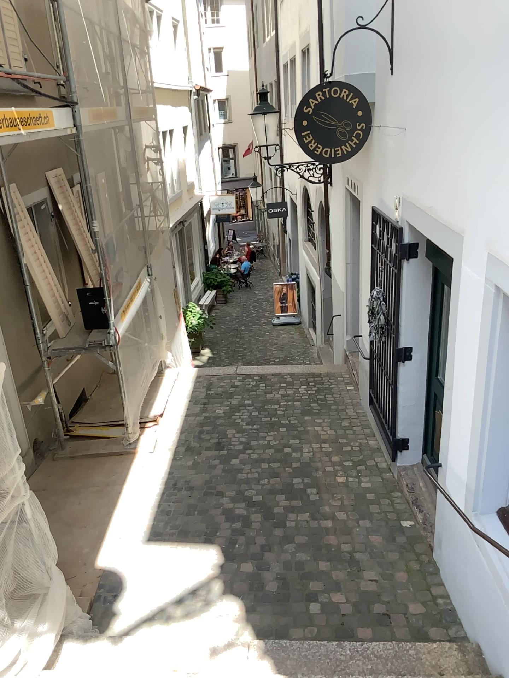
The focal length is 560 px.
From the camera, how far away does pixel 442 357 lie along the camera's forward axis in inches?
175

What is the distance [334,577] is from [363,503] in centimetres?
98

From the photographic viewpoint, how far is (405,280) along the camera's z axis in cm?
444

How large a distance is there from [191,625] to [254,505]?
56.4 inches

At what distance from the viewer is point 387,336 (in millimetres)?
4836

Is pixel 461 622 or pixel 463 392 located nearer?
pixel 463 392

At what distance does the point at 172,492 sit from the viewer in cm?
497

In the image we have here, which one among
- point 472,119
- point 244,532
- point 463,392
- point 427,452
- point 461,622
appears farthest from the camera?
point 427,452

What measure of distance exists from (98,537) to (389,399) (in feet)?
8.73

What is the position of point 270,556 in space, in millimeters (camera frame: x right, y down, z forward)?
(106, 1566, 4020)

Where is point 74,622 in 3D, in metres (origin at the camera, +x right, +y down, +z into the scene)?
(-1.07, 1.69, 3.33)

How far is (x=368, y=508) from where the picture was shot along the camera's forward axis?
455 centimetres

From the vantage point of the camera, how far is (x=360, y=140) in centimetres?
445

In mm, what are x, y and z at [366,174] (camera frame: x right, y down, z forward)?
(979, -1440, 4996)

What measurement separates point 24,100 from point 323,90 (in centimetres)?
215

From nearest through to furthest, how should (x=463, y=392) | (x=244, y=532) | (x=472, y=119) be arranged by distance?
(x=472, y=119)
(x=463, y=392)
(x=244, y=532)

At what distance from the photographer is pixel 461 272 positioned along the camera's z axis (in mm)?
2908

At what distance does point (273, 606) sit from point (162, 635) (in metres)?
0.70

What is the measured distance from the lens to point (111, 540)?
14.2ft

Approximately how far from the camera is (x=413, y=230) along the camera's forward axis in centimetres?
425

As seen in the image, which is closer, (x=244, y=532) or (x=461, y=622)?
(x=461, y=622)

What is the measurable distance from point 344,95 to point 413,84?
901 mm

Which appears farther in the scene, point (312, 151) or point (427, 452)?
point (427, 452)
